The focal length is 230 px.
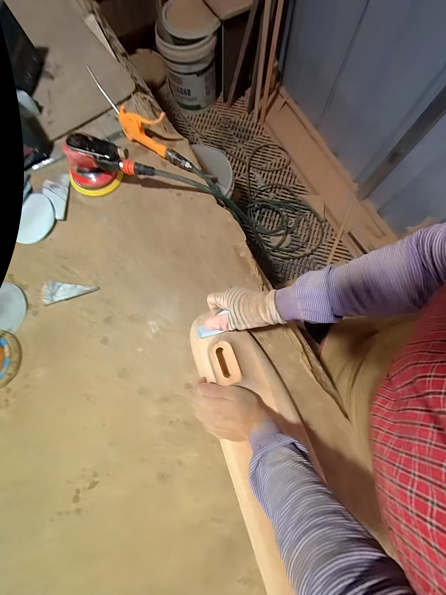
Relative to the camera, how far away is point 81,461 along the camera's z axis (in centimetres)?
42.1

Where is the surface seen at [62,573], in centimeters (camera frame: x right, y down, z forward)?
(-27.0, 46.6, 38.9)

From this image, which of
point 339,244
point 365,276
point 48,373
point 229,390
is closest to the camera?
point 365,276

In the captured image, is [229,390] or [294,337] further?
[294,337]

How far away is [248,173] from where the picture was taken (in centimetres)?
151.2

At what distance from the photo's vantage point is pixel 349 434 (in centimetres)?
42.0

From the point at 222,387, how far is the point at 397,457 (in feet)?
0.777

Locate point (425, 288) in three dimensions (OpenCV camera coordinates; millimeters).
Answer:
(229, -10, 260)

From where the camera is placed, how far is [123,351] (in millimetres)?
455

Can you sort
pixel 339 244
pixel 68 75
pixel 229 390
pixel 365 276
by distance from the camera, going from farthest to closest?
pixel 339 244, pixel 68 75, pixel 229 390, pixel 365 276

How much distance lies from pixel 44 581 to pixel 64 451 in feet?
0.649

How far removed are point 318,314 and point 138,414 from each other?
0.369m

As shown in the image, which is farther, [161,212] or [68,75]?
[68,75]

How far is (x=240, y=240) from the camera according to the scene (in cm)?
50.4

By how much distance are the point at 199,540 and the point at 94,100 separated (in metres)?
0.995

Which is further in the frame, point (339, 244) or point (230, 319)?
point (339, 244)

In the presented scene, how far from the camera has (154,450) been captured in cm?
42.2

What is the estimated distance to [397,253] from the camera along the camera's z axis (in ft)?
0.889

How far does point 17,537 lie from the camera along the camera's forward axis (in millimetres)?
400

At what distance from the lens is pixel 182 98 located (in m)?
1.492

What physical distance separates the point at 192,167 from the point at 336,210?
121.5 centimetres

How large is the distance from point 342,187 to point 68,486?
6.057 feet

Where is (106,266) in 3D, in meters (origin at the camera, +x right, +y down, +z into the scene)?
(-0.250, -0.066, 0.492)
